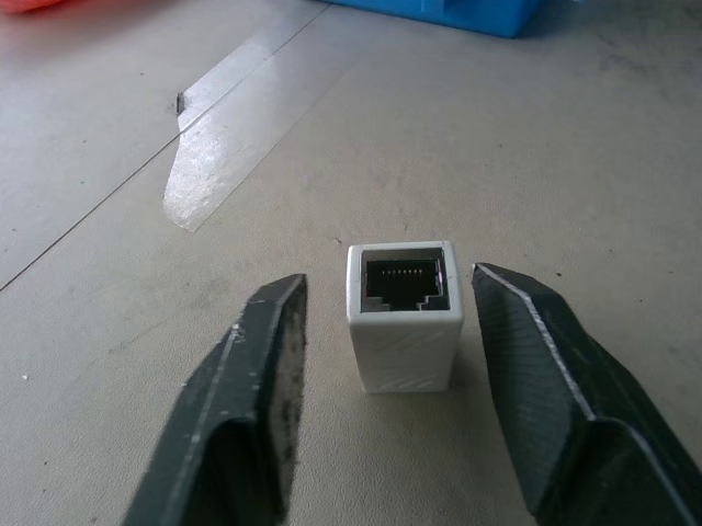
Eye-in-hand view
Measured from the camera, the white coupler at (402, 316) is 3 in away.
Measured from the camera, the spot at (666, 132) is 6 in away.
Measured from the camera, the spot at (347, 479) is 4 in away.
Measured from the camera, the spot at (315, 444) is 4 in away.
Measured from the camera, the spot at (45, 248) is 6 in away.
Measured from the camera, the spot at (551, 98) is 6 in away.
